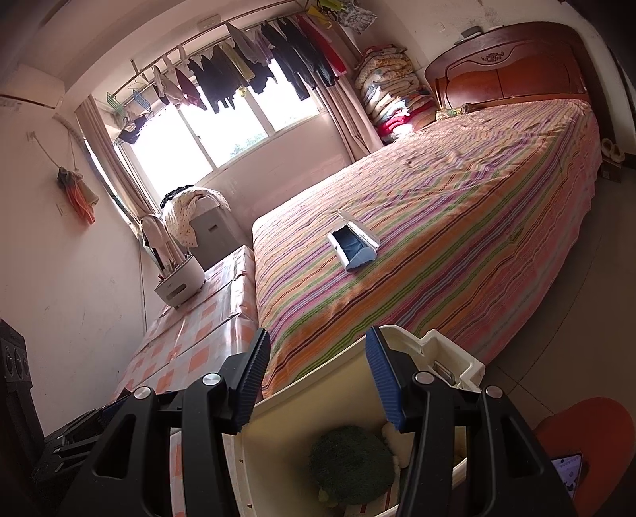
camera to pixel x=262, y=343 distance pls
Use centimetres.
10.9 cm
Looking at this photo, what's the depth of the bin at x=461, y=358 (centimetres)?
16.5 cm
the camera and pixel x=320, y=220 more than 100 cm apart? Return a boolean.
False
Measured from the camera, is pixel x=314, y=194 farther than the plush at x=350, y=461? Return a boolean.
True
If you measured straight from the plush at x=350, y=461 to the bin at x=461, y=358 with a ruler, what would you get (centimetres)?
18.0 cm
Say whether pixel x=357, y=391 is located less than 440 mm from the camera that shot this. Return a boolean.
True
